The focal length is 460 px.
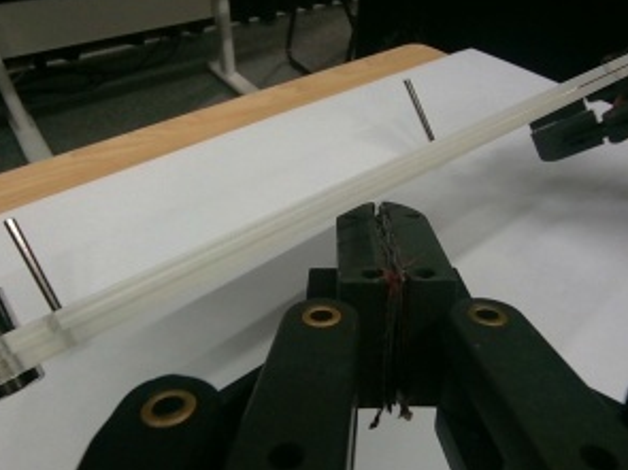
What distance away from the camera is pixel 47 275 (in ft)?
1.000

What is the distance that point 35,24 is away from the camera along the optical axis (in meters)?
1.437

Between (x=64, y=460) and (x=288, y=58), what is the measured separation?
2045 millimetres

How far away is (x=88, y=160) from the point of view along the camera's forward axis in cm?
43.1

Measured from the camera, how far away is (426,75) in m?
0.537

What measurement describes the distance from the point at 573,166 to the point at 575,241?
4.11 inches

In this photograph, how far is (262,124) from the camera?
1.462 ft

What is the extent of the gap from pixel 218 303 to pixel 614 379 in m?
0.237

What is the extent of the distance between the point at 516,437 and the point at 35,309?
0.993 feet

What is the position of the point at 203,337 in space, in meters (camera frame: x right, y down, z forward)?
(-0.064, 0.060, 0.274)

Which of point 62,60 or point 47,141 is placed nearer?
point 47,141

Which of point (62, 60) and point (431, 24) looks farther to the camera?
point (62, 60)

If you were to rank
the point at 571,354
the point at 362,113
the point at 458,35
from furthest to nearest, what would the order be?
the point at 458,35 > the point at 362,113 > the point at 571,354

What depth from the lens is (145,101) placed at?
1776 millimetres

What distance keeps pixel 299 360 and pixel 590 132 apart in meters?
0.294

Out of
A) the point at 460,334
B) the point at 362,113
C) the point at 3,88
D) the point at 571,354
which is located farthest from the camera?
the point at 3,88

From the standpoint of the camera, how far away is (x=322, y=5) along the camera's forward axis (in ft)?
8.151

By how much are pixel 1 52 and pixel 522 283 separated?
1674mm

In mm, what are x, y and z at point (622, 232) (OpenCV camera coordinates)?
(239, -2, 345)

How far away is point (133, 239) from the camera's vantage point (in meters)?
0.331

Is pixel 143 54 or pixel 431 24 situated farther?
pixel 143 54

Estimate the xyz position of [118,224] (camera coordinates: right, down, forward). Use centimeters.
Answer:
(-14.2, -0.8, 34.1)

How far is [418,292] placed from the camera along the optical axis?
7.7 cm
